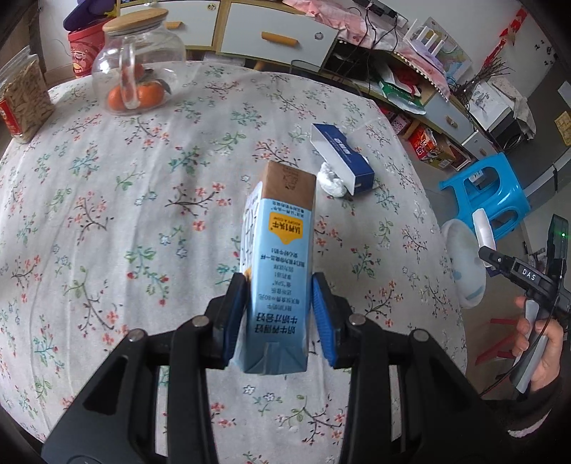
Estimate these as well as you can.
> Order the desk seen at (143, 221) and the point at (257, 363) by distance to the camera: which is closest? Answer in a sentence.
In this photo, of the desk seen at (143, 221) and the point at (257, 363), the one closer to the camera is the point at (257, 363).
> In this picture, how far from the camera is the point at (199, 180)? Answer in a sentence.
From the lens, the point at (199, 180) is about 20.6 centimeters away.
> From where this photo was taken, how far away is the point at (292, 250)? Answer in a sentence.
The estimated depth of the point at (292, 250) from the camera is 11.0 centimeters.
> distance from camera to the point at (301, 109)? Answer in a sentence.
From where the picture was taken, the point at (301, 109) is about 30.4 centimeters away.
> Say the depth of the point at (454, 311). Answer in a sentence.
The photo places the point at (454, 311) at a depth of 22.9 centimeters.
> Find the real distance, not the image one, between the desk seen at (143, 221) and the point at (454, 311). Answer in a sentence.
The desk seen at (143, 221) and the point at (454, 311) are 41.0 centimeters apart.
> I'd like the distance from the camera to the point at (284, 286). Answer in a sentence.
Measured from the camera, the point at (284, 286) is 10.2 centimeters away.
